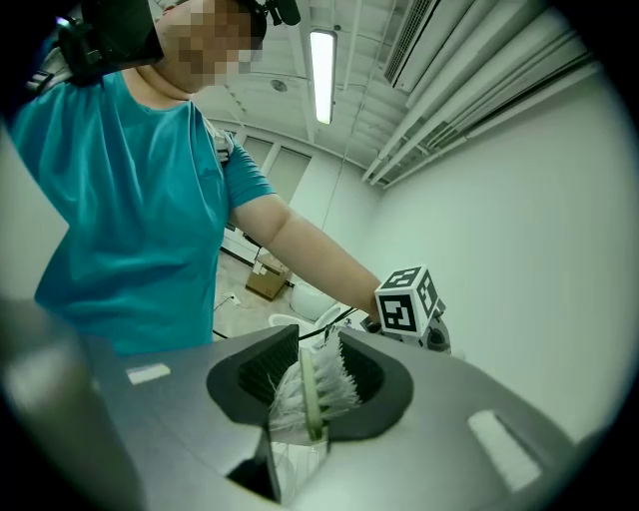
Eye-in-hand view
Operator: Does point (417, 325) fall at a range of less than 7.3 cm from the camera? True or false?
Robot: False.
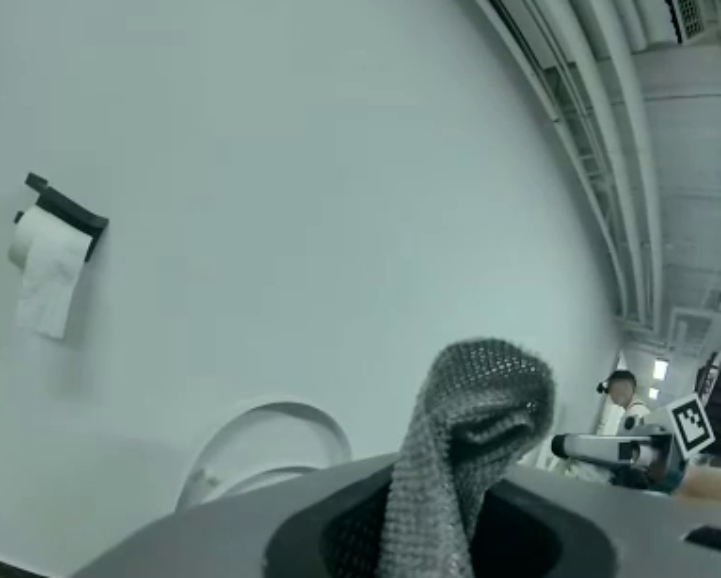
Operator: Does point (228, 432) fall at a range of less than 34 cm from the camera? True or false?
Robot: False.
